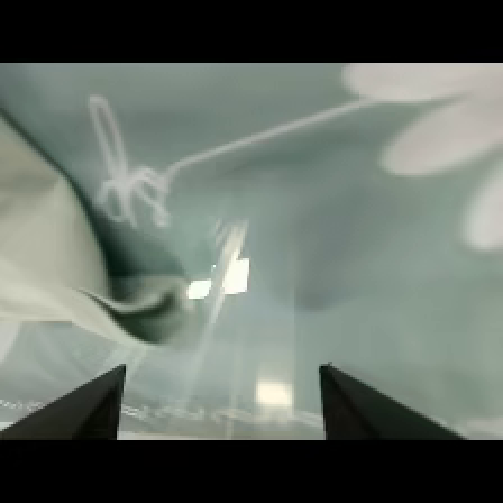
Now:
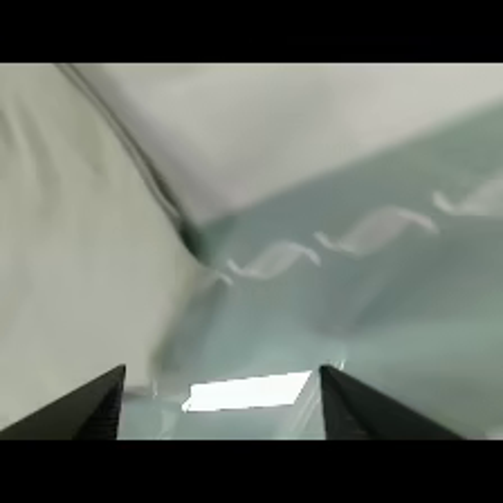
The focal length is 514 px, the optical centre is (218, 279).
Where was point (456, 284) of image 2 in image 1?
out of view
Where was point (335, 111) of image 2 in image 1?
out of view
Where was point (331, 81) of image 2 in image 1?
out of view
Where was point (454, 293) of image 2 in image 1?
out of view
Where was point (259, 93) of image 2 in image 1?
out of view
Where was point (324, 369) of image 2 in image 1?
on the gripper
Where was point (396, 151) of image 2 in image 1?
out of view
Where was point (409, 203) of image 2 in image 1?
out of view
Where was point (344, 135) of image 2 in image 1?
out of view
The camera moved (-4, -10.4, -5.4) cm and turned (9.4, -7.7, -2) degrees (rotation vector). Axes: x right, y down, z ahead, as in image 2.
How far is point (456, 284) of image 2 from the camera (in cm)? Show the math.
Same point in image 1: out of view, so can't triangulate
Depth by eye ≈ 15.5 cm
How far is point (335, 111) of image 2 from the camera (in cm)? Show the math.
Same point in image 1: out of view, so can't triangulate
Depth by eye ≈ 14.7 cm
